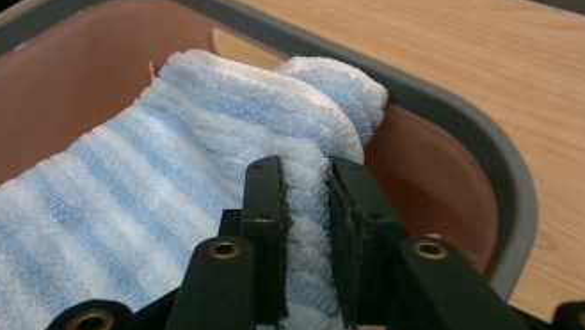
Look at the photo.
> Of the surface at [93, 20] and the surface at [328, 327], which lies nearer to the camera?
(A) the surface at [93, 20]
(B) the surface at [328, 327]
B
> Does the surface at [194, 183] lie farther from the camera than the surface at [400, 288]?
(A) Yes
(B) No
A
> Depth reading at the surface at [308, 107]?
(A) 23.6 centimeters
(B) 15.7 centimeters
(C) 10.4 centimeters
C
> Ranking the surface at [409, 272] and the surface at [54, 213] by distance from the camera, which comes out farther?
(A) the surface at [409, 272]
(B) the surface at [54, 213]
B
